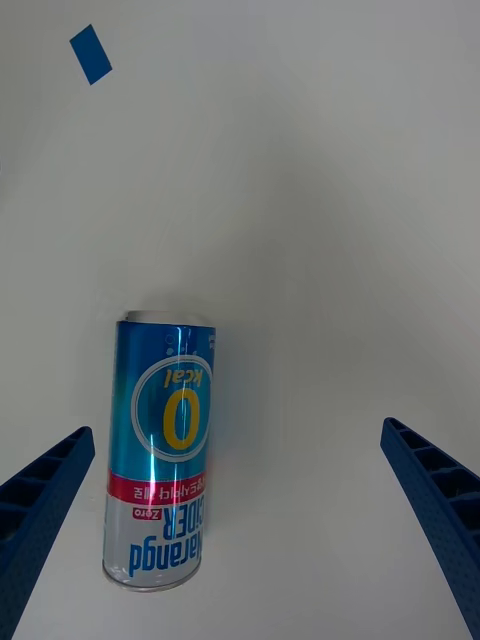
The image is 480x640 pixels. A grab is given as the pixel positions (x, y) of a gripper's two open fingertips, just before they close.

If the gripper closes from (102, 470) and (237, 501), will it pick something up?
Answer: Yes

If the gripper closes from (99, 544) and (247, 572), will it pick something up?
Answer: No

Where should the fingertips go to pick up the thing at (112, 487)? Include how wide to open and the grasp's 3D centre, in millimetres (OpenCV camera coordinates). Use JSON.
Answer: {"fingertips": [[99, 434], [247, 445]], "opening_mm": 87, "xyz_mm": [-36, 64, 215]}

